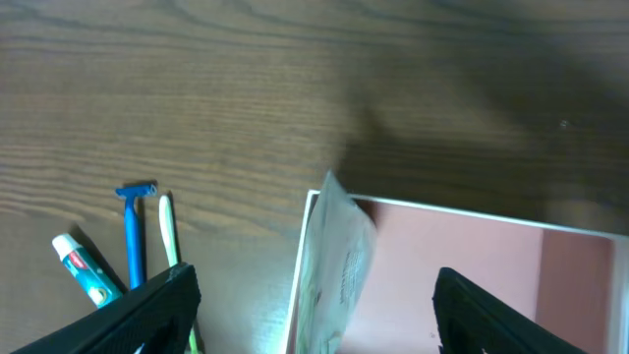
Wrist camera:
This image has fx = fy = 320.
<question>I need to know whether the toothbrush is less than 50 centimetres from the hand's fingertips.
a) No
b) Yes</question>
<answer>b</answer>
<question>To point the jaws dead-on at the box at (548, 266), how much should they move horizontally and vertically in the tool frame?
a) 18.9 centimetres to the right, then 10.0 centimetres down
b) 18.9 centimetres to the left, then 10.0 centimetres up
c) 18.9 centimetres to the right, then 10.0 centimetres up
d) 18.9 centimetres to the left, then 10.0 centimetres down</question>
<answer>a</answer>
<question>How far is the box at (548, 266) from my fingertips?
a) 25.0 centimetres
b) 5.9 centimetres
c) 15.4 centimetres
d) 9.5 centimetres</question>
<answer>a</answer>
